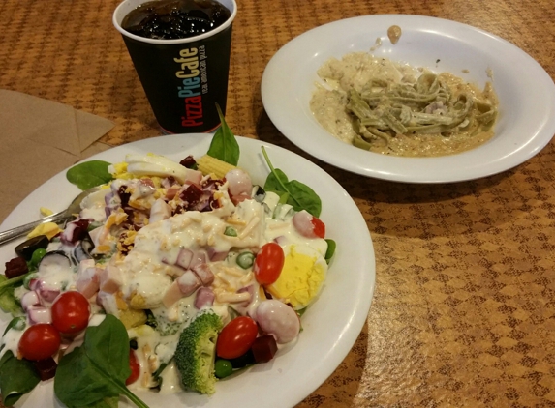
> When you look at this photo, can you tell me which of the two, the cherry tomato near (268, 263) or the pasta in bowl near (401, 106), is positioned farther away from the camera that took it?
pasta in bowl
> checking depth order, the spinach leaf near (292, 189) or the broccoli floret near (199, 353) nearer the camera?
broccoli floret
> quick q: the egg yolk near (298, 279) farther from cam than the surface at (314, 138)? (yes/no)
no
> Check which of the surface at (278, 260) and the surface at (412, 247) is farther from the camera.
surface at (412, 247)
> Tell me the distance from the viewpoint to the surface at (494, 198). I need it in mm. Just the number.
497
